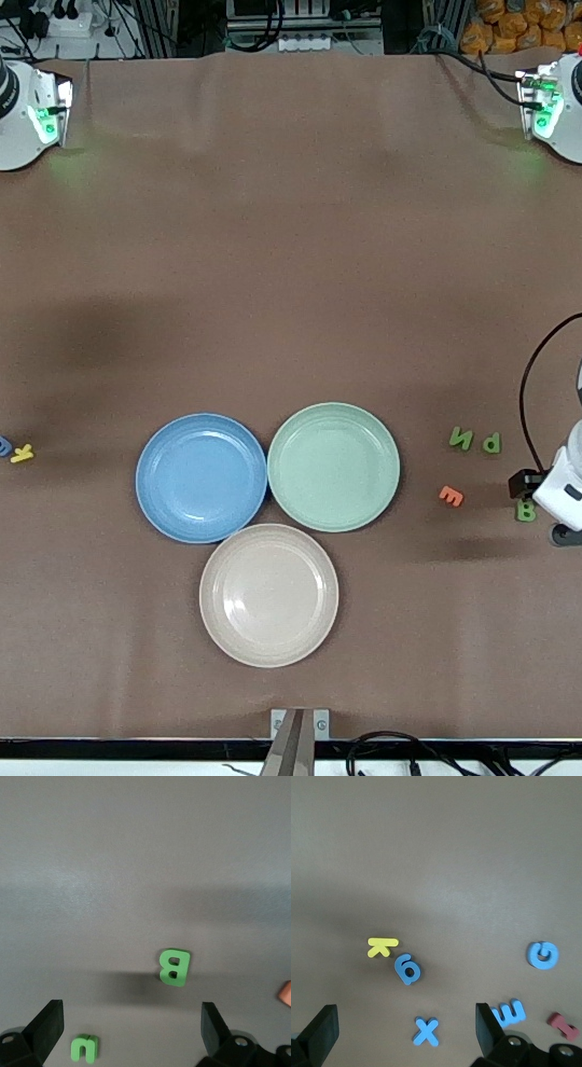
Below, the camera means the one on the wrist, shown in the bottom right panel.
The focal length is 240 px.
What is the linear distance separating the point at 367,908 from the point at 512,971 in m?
0.181

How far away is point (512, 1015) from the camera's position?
274mm

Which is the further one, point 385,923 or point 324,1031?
point 385,923

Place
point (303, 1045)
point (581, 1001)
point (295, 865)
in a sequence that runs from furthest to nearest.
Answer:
point (581, 1001) → point (295, 865) → point (303, 1045)

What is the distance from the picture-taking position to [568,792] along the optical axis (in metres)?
0.265

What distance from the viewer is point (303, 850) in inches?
9.99

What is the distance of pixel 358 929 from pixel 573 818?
27.0 cm

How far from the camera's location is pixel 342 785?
25.2 cm

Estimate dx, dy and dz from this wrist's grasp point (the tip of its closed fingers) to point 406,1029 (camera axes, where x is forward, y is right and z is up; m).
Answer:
(0.108, -0.014, -0.066)

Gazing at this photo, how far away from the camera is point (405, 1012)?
0.270 meters

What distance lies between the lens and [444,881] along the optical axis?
0.865 ft

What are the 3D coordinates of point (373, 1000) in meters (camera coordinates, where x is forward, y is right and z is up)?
(0.267, -0.073, -0.092)

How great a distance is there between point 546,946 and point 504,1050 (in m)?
0.193

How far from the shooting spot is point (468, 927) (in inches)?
10.55

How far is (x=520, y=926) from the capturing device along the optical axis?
10.66 inches

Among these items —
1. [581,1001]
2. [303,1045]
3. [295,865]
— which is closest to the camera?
[303,1045]

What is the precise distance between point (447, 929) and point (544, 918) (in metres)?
0.110

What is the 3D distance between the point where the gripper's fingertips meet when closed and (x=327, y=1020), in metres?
0.054

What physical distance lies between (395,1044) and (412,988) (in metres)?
0.071

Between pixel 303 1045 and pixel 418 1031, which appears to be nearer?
pixel 303 1045

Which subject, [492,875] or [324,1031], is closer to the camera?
[324,1031]

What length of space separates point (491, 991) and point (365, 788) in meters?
0.269

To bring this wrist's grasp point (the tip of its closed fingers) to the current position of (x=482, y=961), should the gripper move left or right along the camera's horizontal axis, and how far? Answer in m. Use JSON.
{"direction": "right", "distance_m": 0.072}

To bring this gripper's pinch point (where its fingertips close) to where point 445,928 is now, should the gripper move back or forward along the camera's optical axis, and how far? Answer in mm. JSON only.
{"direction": "forward", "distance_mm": 104}

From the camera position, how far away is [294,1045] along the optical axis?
0.330 ft

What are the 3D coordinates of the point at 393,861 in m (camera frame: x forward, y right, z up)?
(0.259, -0.048, 0.067)

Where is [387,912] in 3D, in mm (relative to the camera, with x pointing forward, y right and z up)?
(262, -56, 10)
